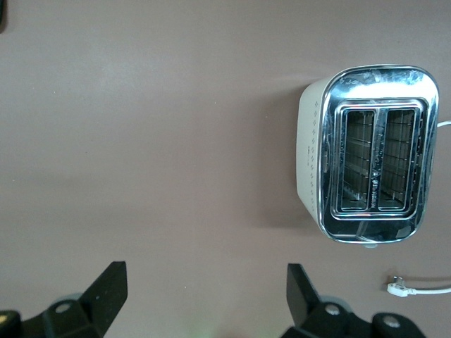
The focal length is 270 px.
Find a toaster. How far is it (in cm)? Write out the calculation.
Pixel: (365, 140)
Opposite edges: (358, 243), (371, 65)
Span in the image = sqrt((371 - 358)^2 + (243 - 65)^2) = 178 px
Real span ≈ 24.7 cm
Distance from the camera = focal length * real span / span in the image = 270 * 24.7 / 178 = 37.5 cm
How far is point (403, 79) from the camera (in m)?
0.351
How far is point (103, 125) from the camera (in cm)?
56.4
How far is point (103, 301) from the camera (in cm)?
12.1
